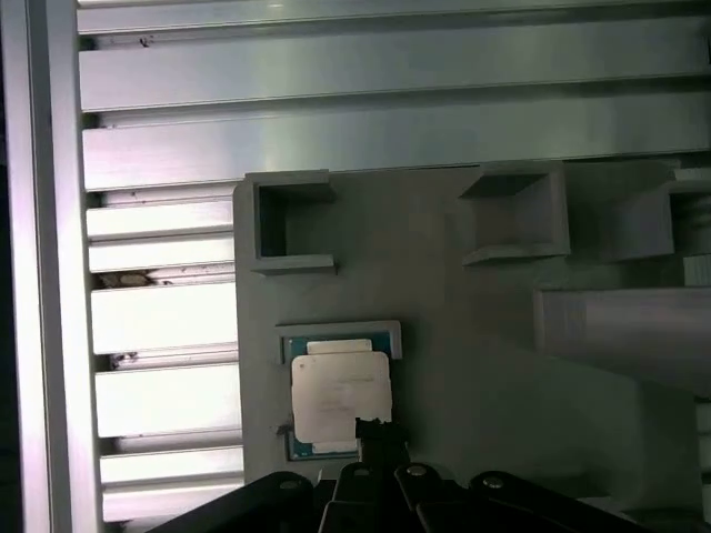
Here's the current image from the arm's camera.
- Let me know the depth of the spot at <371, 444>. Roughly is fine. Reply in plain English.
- The spot at <371, 444> sits about 14 centimeters away.
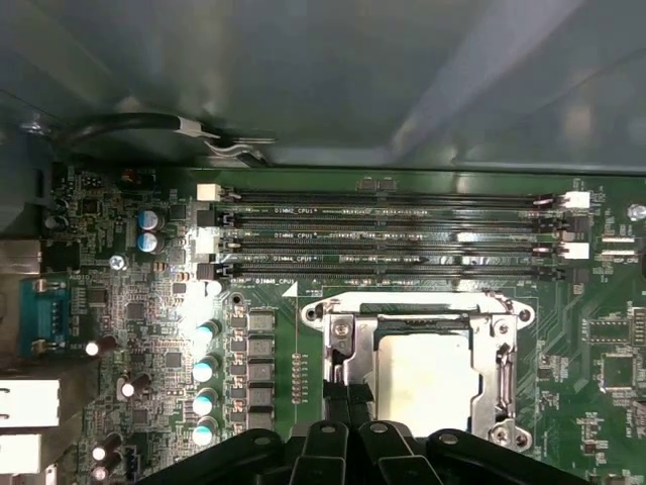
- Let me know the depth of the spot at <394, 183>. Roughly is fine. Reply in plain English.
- The spot at <394, 183> sits about 17 centimeters away.
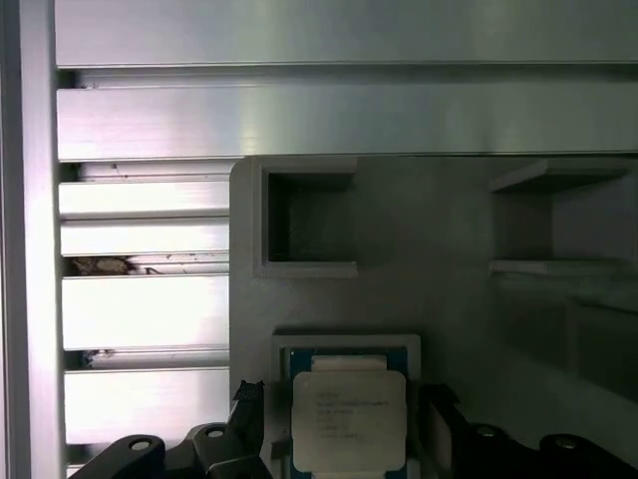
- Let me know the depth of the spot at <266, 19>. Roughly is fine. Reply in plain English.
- The spot at <266, 19> sits about 17 centimeters away.
